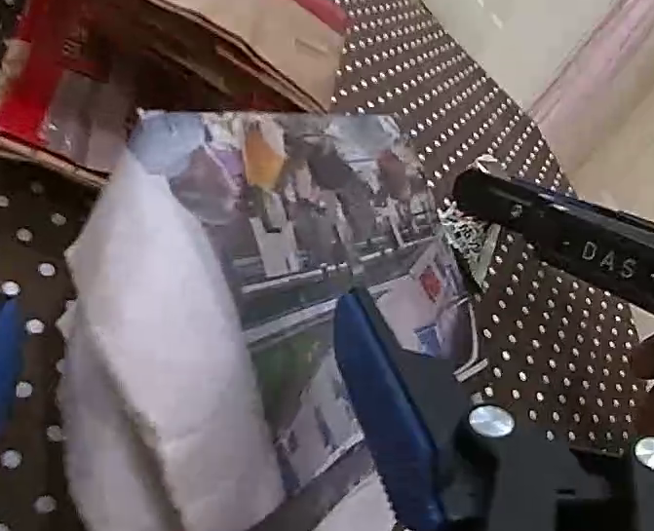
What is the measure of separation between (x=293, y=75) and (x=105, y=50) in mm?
59

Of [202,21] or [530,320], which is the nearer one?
[202,21]

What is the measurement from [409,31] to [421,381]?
1.095ft

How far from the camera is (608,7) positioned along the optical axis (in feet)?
5.307

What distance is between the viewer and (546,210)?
0.706ft

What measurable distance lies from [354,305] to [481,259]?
6.09 inches

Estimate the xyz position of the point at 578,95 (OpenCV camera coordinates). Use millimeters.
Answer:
(828, -489, 1756)

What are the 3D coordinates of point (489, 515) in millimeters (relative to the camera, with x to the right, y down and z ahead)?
(21, 31, 69)

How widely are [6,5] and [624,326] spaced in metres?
0.342

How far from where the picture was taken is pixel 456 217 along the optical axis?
0.262 metres

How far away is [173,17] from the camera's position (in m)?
0.153

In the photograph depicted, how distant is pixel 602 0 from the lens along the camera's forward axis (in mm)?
1631

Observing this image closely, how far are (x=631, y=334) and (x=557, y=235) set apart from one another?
146 millimetres

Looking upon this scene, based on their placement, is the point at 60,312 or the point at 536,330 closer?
the point at 60,312

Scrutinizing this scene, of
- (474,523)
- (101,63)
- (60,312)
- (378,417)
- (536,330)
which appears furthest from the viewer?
(536,330)

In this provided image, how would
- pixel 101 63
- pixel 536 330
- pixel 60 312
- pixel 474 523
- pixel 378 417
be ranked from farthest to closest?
1. pixel 536 330
2. pixel 101 63
3. pixel 60 312
4. pixel 378 417
5. pixel 474 523

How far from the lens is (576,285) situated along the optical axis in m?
0.303

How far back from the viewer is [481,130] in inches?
13.68

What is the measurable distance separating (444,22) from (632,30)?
1.400m

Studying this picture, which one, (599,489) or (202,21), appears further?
(202,21)

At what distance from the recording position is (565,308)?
281mm

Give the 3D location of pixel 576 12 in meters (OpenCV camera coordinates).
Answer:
(0.855, -0.755, 1.717)

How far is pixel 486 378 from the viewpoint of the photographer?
0.714ft
